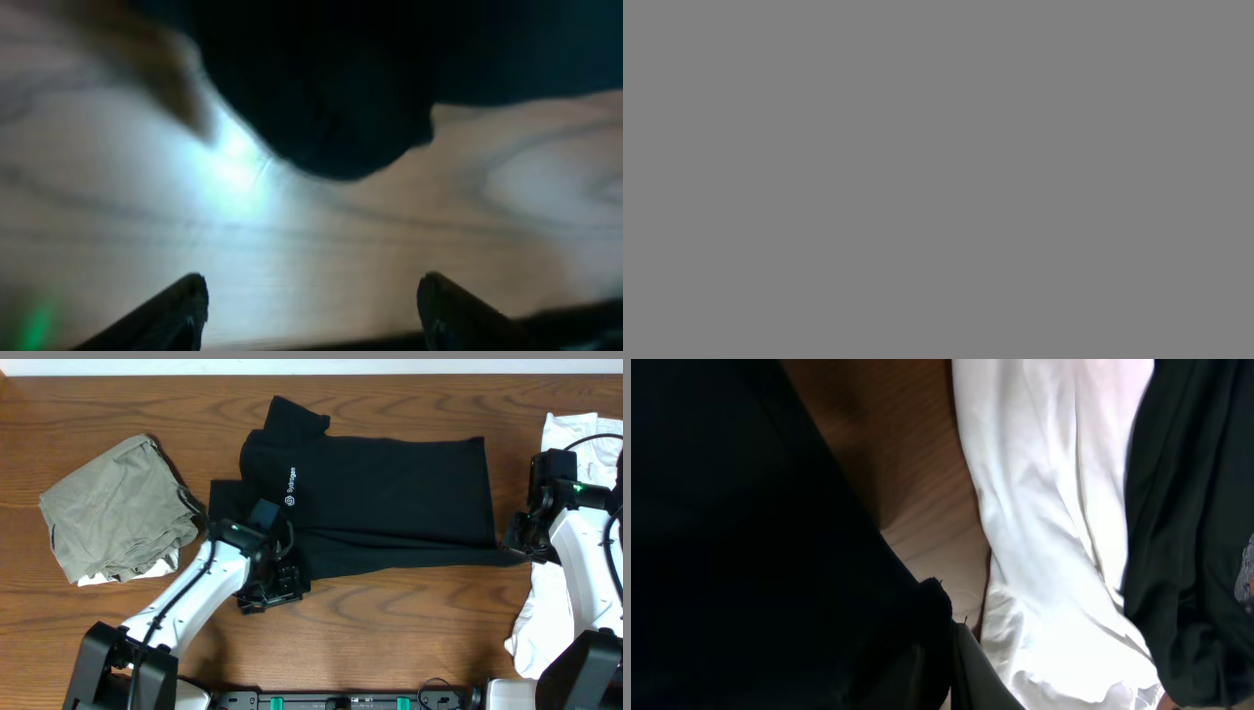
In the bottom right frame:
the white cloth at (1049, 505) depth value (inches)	7.9
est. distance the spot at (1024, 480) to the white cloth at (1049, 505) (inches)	1.0
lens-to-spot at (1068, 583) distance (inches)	8.4
